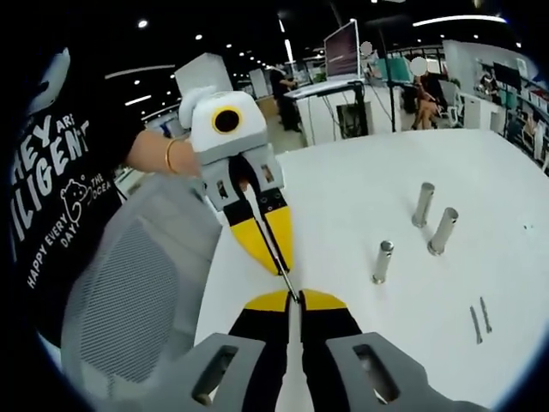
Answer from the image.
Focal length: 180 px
Prompt: what depth is point (401, 179) at
Measure in inches. Tell me briefly.
Response: 12 in, roughly.

Prompt: nearer the camera? point (294, 351) or point (230, 302)
Answer in a sentence.
Response: Point (294, 351) is closer to the camera.

Prompt: What distance is point (228, 150) from the camera at? Measure in inches. Answer in a sentence.
Response: I'd estimate 7 in.

